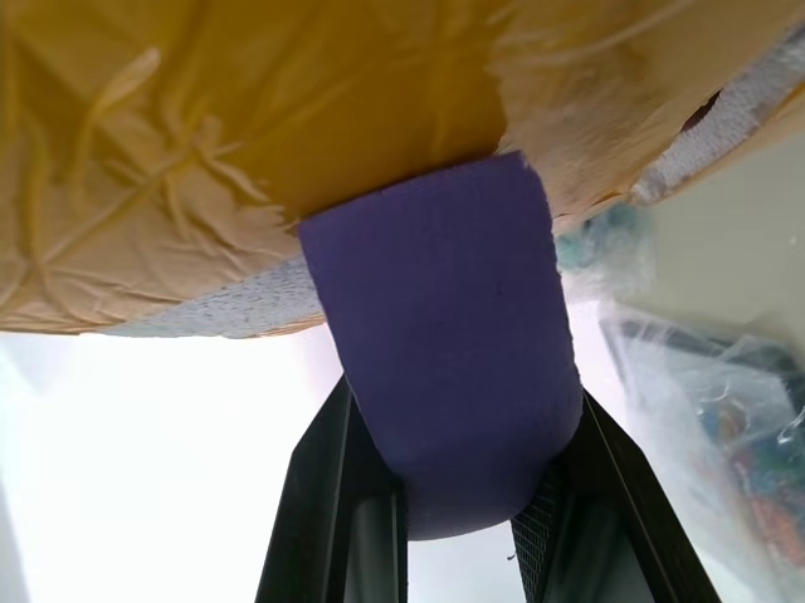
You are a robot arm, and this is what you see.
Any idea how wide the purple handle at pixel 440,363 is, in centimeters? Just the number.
2.7
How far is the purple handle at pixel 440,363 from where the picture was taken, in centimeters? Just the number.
5.9
